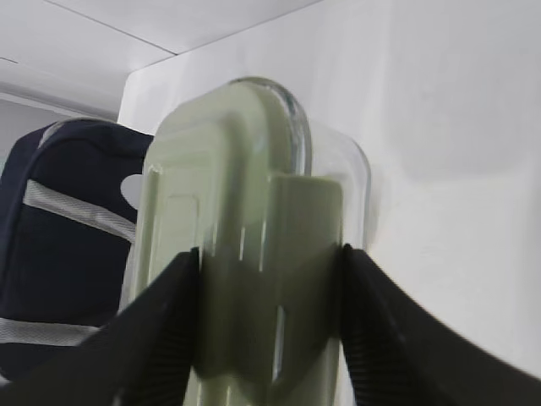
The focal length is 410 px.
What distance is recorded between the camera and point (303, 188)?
0.107 m

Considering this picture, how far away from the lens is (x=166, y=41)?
2.099 feet

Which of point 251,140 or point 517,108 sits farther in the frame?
point 517,108

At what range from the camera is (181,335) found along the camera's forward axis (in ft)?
0.303

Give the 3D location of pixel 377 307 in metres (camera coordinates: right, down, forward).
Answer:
(0.021, 0.024, 0.085)

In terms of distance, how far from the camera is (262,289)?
0.335 feet

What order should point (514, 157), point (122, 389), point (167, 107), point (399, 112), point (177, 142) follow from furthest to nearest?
1. point (167, 107)
2. point (399, 112)
3. point (514, 157)
4. point (177, 142)
5. point (122, 389)

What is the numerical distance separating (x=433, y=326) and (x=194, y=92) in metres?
0.586

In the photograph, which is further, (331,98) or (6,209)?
(331,98)

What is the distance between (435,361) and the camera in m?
0.067

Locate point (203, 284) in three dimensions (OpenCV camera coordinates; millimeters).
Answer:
(-19, 27, 113)

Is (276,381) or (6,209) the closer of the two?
(276,381)

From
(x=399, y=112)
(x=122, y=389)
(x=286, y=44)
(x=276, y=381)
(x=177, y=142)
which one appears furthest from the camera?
(x=286, y=44)

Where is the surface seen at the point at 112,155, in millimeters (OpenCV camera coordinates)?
(-121, -25, 317)

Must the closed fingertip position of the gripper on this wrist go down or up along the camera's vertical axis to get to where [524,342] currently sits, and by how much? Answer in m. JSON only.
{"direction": "down", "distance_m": 0.066}

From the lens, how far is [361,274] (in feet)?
0.322

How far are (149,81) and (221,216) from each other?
0.713 m

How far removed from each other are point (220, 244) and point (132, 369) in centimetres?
4.9

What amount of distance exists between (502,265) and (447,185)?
2.54 inches

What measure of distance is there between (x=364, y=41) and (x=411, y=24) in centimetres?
4.7

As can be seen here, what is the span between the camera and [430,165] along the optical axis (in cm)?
31.1

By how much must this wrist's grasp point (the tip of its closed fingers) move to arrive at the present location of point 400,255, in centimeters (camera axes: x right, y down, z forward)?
(9.9, 2.6, 19.6)

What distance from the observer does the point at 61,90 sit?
1.041 m

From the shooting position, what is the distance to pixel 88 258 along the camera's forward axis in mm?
307

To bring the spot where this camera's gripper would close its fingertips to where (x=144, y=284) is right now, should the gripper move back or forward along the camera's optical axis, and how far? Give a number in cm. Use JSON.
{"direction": "forward", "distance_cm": 3.7}

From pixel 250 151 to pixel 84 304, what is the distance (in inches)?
10.14

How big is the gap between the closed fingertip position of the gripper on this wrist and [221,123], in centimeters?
4.6
